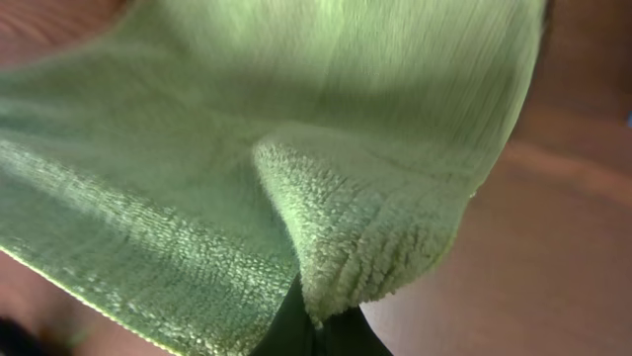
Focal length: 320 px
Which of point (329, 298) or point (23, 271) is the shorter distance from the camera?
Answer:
point (329, 298)
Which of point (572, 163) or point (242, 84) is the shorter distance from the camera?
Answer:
point (572, 163)
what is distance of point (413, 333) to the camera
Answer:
0.238 m
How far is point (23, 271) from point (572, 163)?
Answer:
0.580 m
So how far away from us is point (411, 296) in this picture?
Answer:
0.235 m
